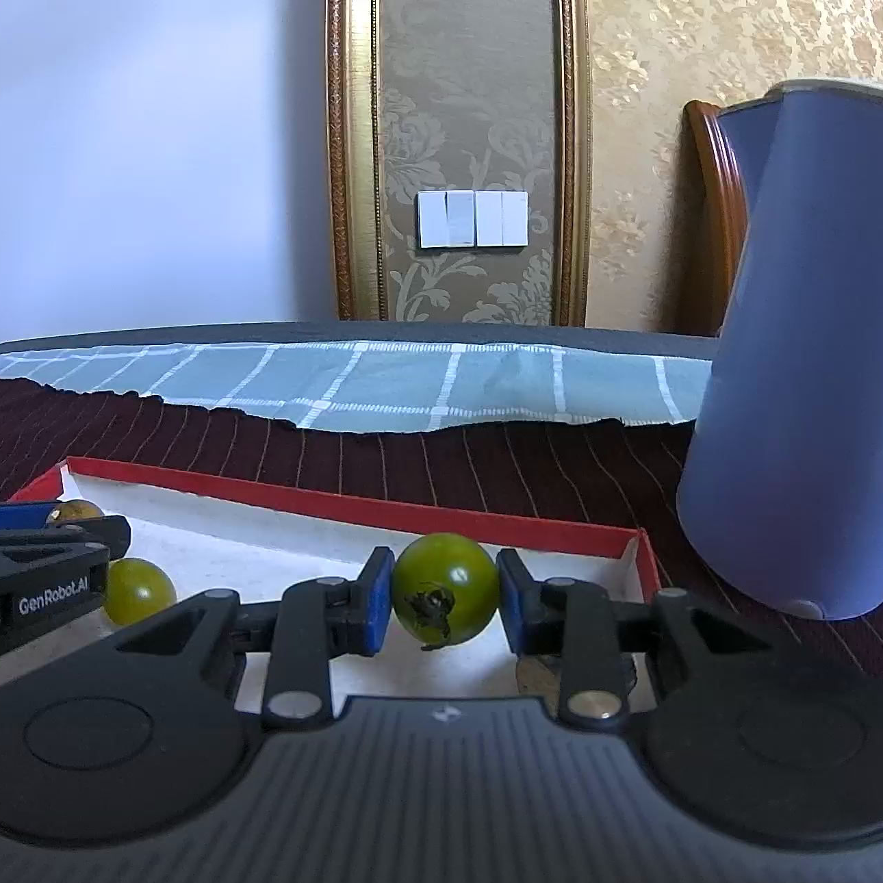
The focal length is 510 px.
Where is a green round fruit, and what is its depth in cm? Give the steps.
Location: (444, 587)
Edges: (442, 532), (448, 646)
Size in the image = sqrt((448 - 442)^2 + (646 - 532)^2) = 114 px
True size: about 2.9 cm
Distance from the camera = focal length * true size / size in the image = 510 * 2.9 / 114 = 13.0 cm
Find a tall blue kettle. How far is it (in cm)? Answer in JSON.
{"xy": [831, 384], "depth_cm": 15.6}
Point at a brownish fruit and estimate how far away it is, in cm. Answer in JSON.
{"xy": [533, 675], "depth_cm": 13.2}
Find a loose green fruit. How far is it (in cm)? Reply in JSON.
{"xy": [138, 591], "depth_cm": 16.0}
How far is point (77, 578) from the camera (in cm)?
11.5
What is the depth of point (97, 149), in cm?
64.0
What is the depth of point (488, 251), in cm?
77.0
